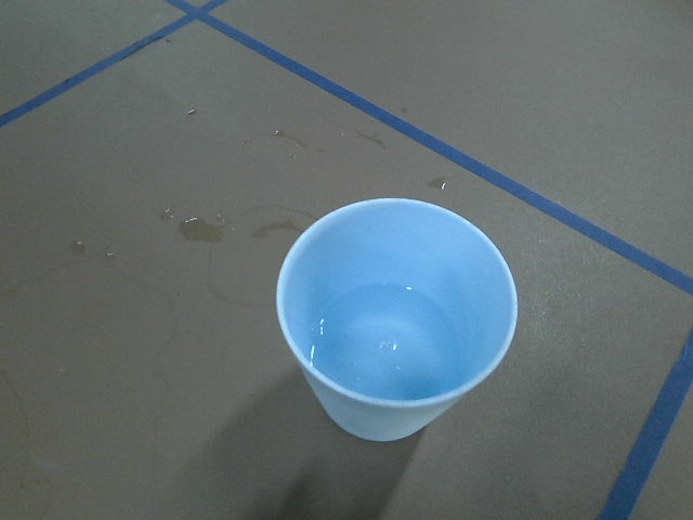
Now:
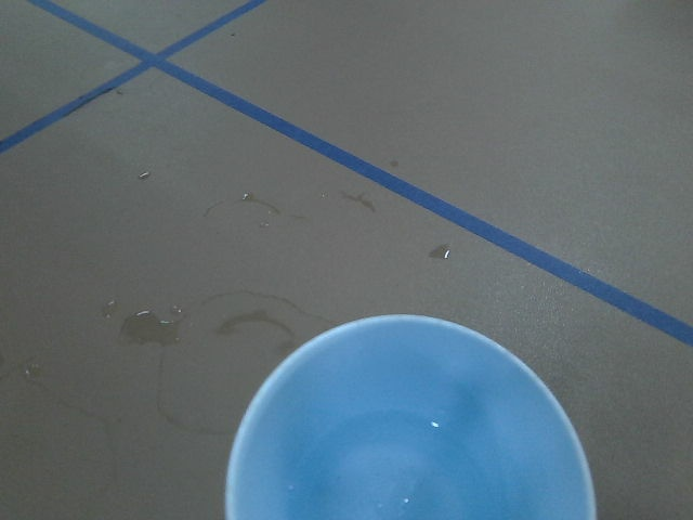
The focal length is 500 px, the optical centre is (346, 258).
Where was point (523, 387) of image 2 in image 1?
[479, 248]
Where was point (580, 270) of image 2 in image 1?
[552, 202]
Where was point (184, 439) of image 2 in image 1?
[228, 310]
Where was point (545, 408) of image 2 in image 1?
[492, 261]
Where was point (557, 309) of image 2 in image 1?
[529, 231]
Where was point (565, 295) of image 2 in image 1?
[537, 220]
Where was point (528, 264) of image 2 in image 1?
[510, 196]
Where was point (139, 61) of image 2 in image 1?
[184, 13]
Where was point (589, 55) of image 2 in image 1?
[584, 23]
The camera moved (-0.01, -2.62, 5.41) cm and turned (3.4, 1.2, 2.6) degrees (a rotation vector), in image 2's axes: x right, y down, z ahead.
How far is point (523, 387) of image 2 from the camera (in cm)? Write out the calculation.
Match in image 1: (479, 248)
Lens distortion: small
With the camera's turn undone = (479, 248) rotated by (-3.4, -1.2, -2.6) degrees = (468, 272)
Shift in y = 272 - 387 = -115 px
Pixels from centre = 272 - 258 = 14 px
Depth = (focal length * move down - pixels from centre * move ahead) / shift = (500 * (-2.62) - 14 * 5.41) / (-115) = (-1310 - 75.74) / (-115) = -1385.74 / (-115) = 12.0 cm
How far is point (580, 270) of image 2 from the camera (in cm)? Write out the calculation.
Match in image 1: (552, 202)
Lens distortion: small
With the camera's turn undone = (552, 202) rotated by (-3.4, -1.2, -2.6) degrees = (537, 223)
Shift in y = 223 - 270 = -47 px
Pixels from centre = 223 - 258 = -35 px
Depth = (focal length * move down - pixels from centre * move ahead) / shift = (500 * (-2.62) - (-35) * 5.41) / (-47) = (-1310 - (-189.35)) / (-47) = -1120.65 / (-47) = 23.8 cm
